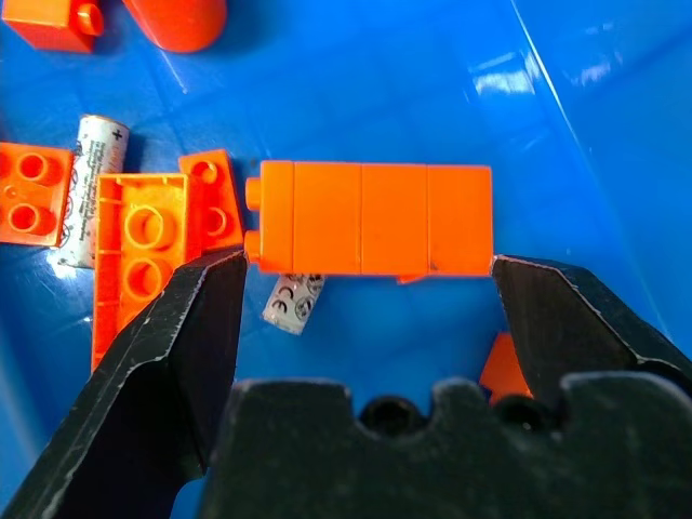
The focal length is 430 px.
**Question:** Sweeping the battery near <102, 137> farther from the long orange block near <409, 222>: fingers go on which side of the battery near <102, 137>, left or right, in the camera view?
**Answer:** Right.

**Question:** Quick one: tapping the long orange block near <409, 222> to move it nearer the battery near <102, 137>. left or right side, as seen in the image?
**Answer:** Right.

